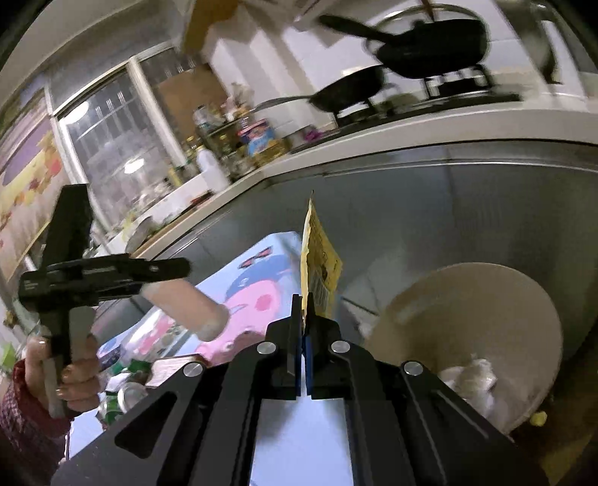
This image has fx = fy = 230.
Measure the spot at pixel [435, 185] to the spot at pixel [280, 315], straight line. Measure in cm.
Approx. 34.8 cm.

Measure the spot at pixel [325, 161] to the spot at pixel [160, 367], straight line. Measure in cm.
Approx. 57.1 cm.

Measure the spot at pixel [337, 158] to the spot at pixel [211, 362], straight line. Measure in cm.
Approx. 49.5 cm.

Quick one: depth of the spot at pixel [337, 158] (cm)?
Approx. 53.1 cm.

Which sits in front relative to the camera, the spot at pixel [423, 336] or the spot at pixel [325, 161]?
The spot at pixel [423, 336].

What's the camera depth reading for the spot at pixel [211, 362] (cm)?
Approx. 26.8 cm.

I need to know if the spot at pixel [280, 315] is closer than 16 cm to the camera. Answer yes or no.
No.

